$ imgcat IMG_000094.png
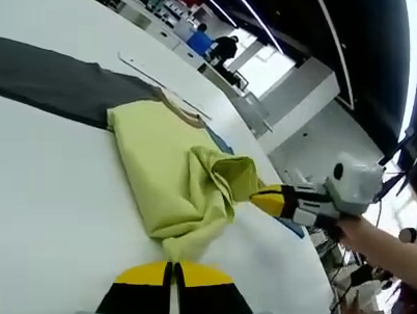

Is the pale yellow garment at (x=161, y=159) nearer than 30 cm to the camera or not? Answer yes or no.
Yes.

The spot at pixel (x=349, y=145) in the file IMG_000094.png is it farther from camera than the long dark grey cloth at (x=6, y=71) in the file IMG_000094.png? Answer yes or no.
Yes.

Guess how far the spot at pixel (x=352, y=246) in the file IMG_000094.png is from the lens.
About 27.5 cm.

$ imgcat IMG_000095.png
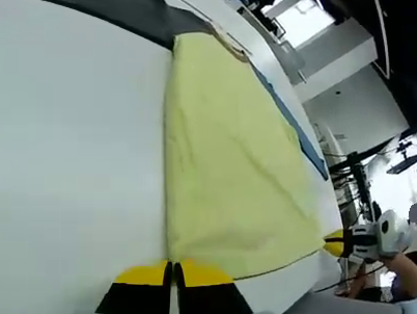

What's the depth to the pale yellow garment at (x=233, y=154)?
About 22.8 cm.

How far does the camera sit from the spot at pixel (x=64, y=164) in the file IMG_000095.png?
About 9.8 cm.

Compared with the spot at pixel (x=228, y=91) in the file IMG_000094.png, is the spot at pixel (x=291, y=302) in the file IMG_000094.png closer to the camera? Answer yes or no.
Yes.

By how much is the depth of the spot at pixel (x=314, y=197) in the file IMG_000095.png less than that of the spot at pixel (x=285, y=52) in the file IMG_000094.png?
485.7 cm.

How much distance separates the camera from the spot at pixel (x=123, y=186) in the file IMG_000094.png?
About 18.0 cm.

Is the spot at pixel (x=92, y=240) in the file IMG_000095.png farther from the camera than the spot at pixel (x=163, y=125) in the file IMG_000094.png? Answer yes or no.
No.

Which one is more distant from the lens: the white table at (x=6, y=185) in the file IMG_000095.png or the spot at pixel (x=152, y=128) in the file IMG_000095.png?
The spot at pixel (x=152, y=128) in the file IMG_000095.png.

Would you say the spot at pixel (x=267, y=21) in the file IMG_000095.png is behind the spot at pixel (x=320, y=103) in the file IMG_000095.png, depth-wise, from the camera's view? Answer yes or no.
No.

